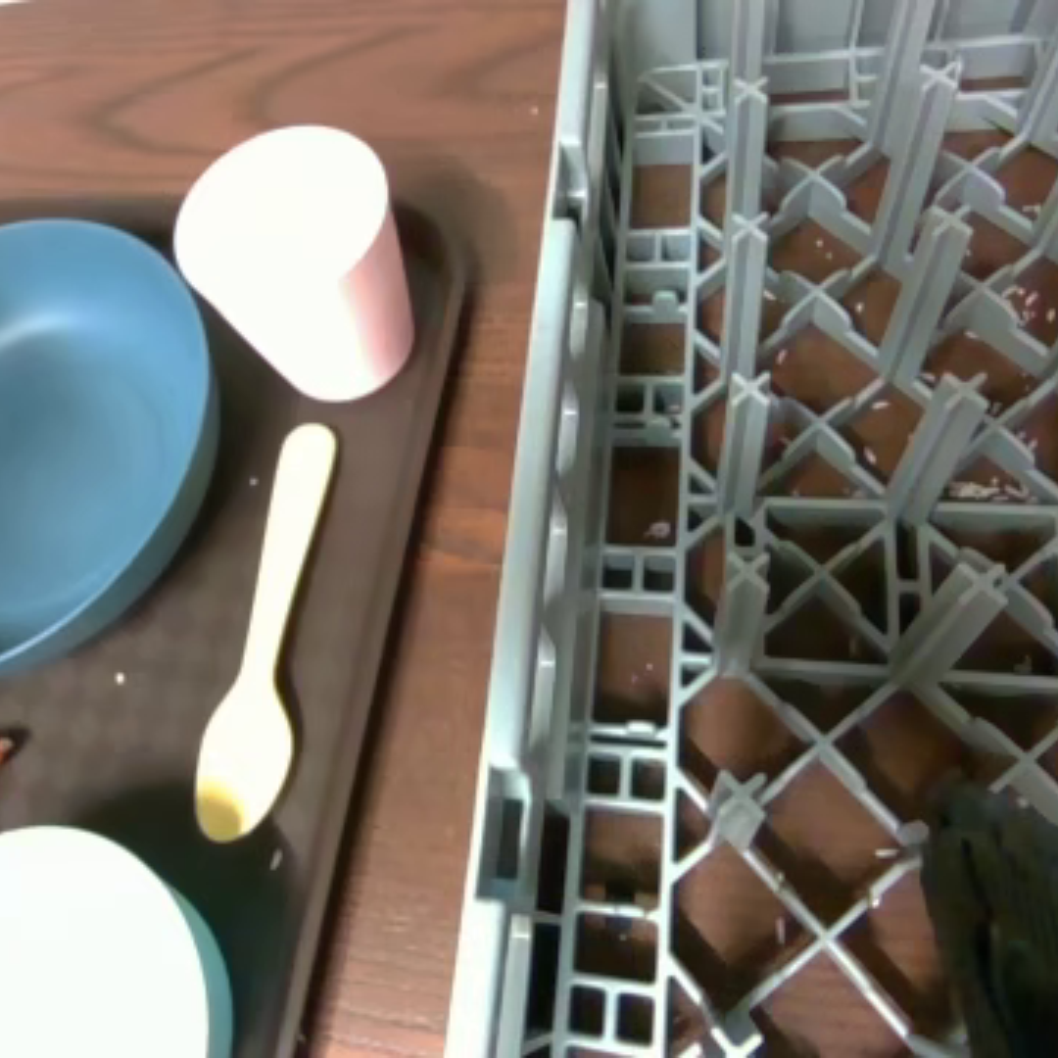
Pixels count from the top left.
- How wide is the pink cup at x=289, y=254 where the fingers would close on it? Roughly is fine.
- That'd be about 0.10 meters.
